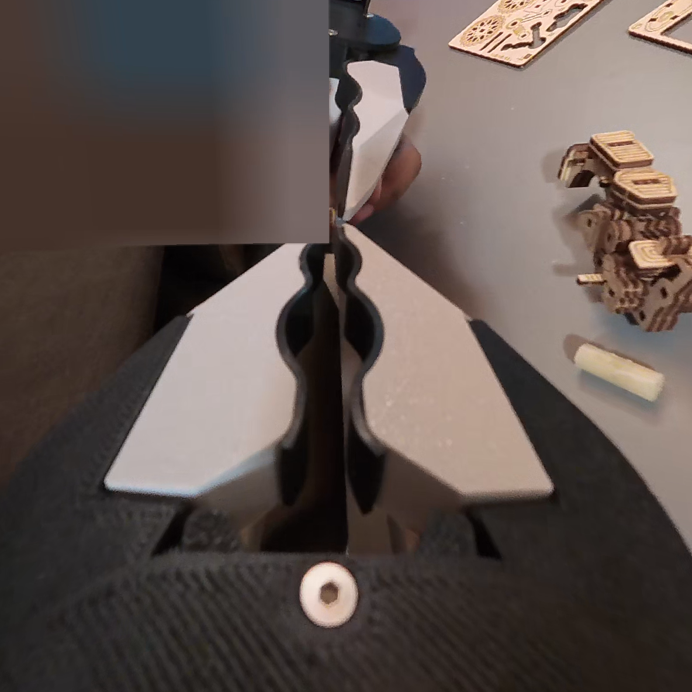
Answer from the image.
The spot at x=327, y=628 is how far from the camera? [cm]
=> 5.4 centimetres
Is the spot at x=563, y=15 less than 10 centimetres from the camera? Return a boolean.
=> false
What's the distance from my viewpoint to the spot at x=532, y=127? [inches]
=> 10.0 inches
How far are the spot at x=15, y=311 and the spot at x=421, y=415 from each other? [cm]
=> 19.2 centimetres
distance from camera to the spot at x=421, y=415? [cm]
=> 7.8 centimetres
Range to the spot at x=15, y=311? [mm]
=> 194 millimetres
